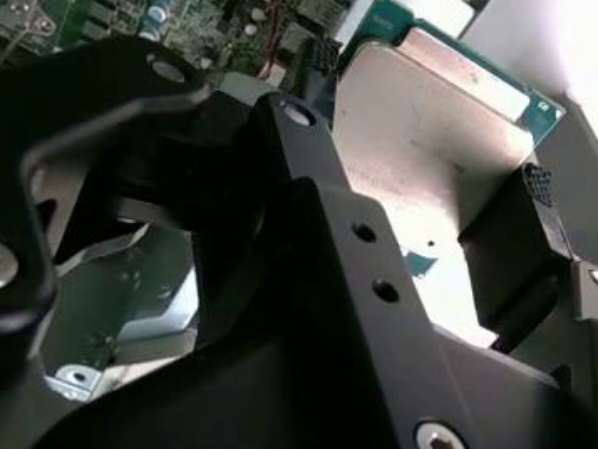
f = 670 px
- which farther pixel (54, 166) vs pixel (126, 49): Pixel (126, 49).
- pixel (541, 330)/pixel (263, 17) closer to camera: Pixel (541, 330).
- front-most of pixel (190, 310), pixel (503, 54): Pixel (190, 310).
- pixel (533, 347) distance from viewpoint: 11.8 cm.
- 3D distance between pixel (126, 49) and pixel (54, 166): 3.1 cm.
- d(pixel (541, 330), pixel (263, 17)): 24.2 cm.
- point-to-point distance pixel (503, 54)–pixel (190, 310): 20.6 cm.
